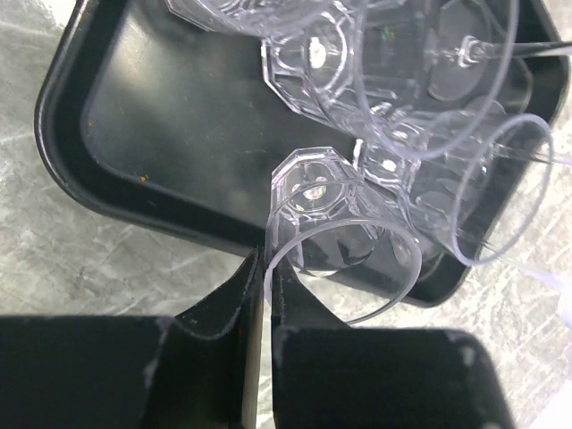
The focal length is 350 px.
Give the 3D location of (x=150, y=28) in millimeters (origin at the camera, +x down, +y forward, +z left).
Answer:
(-85, 156, 60)

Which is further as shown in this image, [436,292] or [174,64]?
[436,292]

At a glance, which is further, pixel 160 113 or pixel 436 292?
pixel 436 292

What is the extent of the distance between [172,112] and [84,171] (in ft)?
0.164

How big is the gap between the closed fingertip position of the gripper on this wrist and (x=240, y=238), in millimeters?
58

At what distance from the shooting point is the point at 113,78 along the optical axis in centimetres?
15.5

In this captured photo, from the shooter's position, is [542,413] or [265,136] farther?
[542,413]

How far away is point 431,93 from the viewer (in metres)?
0.253

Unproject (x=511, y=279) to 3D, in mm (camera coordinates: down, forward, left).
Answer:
(79, 437, -286)

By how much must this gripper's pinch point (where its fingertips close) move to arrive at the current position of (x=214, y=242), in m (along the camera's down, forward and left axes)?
(-0.004, 0.037, 0.032)

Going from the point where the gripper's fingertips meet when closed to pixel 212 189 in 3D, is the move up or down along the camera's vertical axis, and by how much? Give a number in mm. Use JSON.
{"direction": "up", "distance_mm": 33}

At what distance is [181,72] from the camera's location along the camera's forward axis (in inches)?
6.65

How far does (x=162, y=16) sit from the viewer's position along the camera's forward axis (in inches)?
6.17

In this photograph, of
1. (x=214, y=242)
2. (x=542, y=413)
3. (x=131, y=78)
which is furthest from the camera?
(x=542, y=413)

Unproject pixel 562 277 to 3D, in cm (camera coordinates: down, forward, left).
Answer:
(9.2, 52.5, -42.2)

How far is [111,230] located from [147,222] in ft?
0.096

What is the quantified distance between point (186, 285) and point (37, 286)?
2.95 inches

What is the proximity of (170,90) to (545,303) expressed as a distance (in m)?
0.609

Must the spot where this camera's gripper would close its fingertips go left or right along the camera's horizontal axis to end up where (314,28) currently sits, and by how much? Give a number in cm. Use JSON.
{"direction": "right", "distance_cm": 2.2}

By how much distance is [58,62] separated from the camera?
0.414ft

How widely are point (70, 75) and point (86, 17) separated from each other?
0.022 meters

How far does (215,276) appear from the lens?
22.0 cm

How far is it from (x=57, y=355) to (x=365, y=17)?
225 millimetres

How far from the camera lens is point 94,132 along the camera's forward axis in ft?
0.519

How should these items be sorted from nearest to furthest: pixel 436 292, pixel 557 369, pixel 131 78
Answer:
pixel 131 78 < pixel 436 292 < pixel 557 369

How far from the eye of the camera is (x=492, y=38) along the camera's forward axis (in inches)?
10.48

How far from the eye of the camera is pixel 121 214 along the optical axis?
15.7cm
